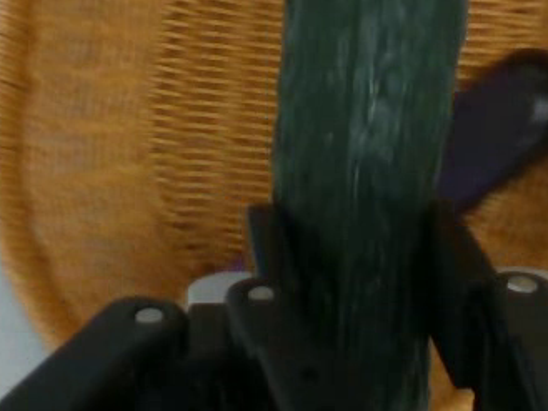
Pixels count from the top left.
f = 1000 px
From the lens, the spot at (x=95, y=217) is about 46.4 centimeters away.
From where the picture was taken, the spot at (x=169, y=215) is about 47.4 centimeters away.
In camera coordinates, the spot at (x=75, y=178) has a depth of 46.1 centimeters.
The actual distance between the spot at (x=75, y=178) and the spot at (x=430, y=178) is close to 30.0 centimeters.
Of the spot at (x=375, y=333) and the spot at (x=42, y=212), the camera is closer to the spot at (x=375, y=333).
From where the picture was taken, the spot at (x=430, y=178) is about 18.6 centimeters away.
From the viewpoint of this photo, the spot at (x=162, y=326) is 14.2 centimeters away.
